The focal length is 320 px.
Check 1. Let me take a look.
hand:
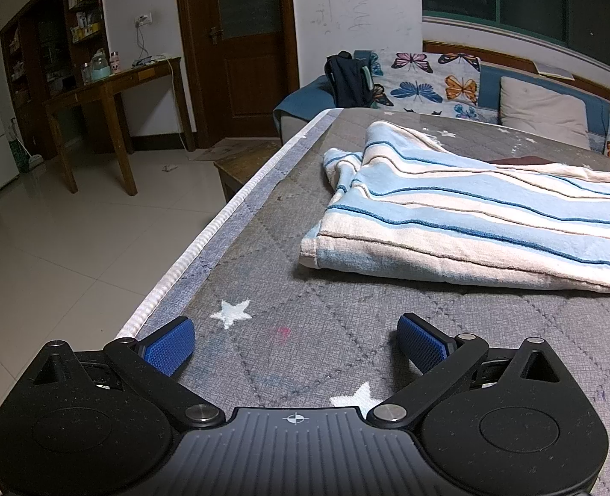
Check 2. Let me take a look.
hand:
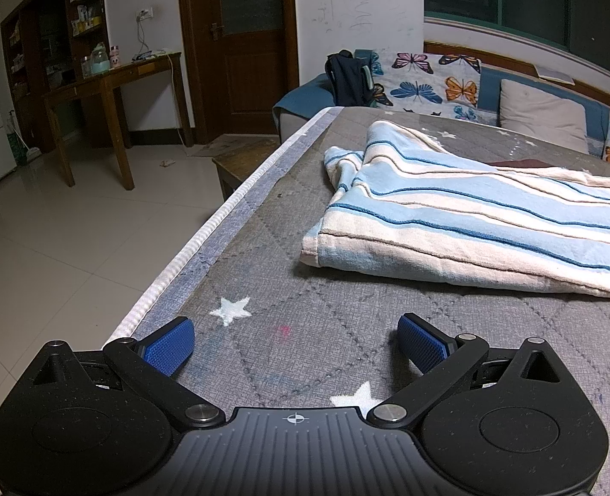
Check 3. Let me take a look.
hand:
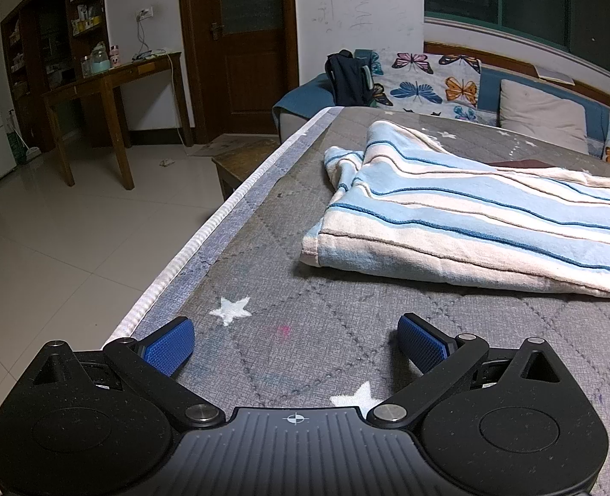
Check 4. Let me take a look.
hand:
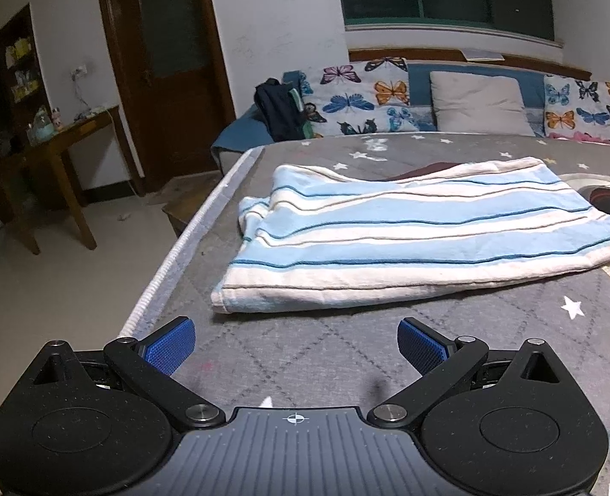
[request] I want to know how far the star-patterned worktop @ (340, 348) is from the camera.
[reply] Roughly 0.20 meters from the viewpoint.
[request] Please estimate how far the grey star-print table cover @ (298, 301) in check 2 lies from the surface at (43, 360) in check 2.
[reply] They're about 0.14 meters apart.
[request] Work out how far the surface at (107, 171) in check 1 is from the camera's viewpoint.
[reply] It's 2.14 meters away.
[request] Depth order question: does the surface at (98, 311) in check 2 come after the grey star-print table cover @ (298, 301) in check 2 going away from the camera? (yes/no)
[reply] Yes
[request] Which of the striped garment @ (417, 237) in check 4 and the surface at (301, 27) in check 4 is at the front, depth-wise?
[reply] The striped garment @ (417, 237) in check 4.
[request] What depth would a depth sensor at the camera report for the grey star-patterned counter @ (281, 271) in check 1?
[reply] Depth: 0.20 meters.
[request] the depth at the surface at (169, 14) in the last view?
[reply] I'd estimate 1.68 meters.
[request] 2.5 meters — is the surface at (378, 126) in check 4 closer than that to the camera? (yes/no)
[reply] Yes
